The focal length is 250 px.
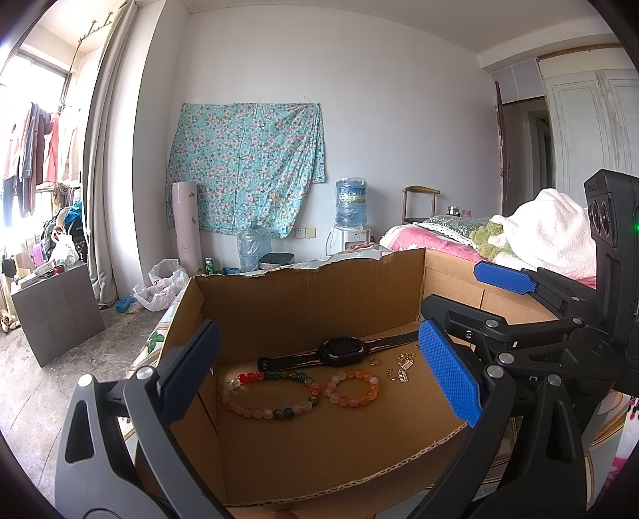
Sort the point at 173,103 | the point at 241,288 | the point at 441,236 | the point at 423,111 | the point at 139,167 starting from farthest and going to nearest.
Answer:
the point at 423,111 → the point at 173,103 → the point at 139,167 → the point at 441,236 → the point at 241,288

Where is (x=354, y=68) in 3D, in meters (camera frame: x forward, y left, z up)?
(1.756, -0.305, 1.685)

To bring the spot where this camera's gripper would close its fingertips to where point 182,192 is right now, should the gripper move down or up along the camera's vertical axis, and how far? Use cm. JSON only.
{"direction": "up", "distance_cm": 50.0}

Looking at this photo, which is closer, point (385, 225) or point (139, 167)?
point (139, 167)

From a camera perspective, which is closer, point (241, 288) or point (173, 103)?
point (241, 288)

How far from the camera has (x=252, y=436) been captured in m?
0.158

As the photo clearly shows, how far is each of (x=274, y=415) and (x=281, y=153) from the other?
1989mm

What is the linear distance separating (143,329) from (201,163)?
53.63 inches

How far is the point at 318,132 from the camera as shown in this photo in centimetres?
190.2

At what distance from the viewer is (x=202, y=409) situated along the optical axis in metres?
0.136

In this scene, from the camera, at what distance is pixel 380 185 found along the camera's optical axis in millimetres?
2081

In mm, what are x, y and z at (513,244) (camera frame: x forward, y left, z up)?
(470, -479, 22)

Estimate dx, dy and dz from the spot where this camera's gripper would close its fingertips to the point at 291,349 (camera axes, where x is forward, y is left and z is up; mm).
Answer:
(145, 35, -78)

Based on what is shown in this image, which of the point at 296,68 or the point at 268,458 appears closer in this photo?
the point at 268,458

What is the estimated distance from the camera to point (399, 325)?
1.087ft

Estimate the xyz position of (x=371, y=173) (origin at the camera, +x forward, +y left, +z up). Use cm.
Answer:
(204.8, -44.2, 70.2)

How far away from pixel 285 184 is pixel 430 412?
1.969 metres

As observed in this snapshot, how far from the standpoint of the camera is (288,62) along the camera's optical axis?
1.676m

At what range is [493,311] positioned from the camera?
0.713 ft

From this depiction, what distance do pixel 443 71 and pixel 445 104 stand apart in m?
0.414

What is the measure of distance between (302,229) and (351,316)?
1.832m

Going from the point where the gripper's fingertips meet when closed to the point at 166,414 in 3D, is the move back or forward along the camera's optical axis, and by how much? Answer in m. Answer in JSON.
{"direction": "back", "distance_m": 0.082}

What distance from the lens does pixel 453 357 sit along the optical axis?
0.071 m

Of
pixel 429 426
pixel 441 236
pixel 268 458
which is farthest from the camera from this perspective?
pixel 441 236

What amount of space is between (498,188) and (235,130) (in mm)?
2720

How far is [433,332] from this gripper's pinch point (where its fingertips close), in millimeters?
62

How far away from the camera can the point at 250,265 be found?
1884mm
